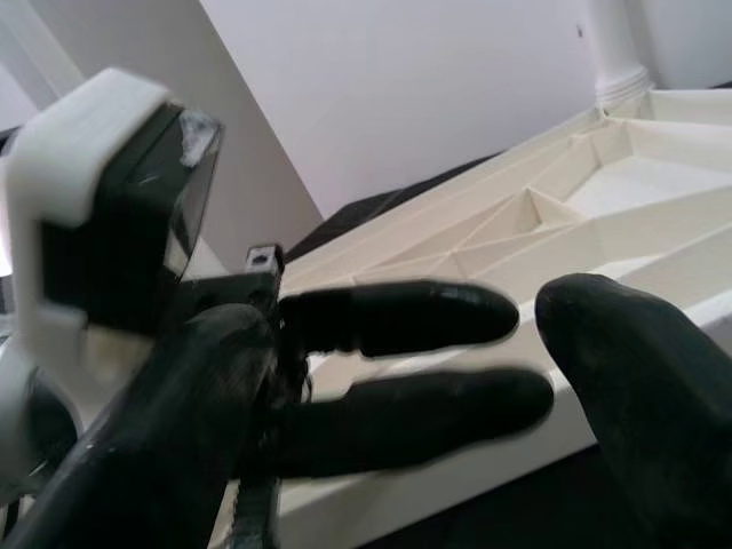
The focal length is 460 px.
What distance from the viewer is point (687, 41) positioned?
1.530 feet

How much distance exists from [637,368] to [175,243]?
83 mm

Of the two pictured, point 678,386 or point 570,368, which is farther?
point 570,368

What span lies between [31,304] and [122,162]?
0.036 metres

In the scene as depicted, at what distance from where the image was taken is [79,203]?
0.254 ft

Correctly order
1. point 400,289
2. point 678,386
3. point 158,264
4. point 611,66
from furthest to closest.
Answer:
point 611,66 > point 400,289 > point 158,264 > point 678,386

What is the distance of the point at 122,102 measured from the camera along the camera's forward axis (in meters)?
0.091

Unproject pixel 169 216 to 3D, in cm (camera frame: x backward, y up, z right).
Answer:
(-8.1, 0.9, -3.5)

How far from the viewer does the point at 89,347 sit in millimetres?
98

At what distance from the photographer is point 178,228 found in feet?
0.289

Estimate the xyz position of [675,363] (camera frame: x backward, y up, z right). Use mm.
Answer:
(-63, -13, 42)

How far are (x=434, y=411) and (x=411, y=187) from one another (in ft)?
2.317

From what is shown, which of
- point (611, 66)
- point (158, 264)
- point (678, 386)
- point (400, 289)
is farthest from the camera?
point (611, 66)

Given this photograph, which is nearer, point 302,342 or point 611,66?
point 302,342

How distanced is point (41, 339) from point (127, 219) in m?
0.038

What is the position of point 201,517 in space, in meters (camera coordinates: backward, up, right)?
(-0.068, -0.037, -0.024)

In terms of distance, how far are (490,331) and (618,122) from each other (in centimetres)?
39.8

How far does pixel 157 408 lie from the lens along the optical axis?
6.3 centimetres

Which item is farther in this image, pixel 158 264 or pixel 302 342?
pixel 302 342

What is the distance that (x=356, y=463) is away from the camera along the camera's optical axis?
0.378 feet

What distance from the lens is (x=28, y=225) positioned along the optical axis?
82 mm

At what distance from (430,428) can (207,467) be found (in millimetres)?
55

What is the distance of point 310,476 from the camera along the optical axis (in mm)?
121
